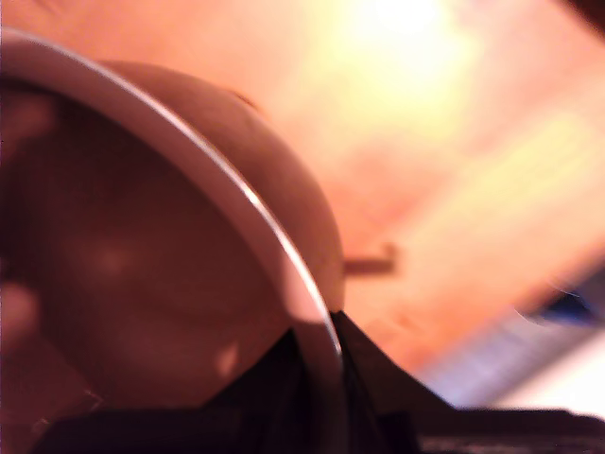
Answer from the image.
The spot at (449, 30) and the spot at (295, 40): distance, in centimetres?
6 cm
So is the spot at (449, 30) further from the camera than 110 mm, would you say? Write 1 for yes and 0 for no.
1
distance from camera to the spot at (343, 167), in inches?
7 in
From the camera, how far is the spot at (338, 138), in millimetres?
181 mm
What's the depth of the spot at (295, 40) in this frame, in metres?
0.17 m
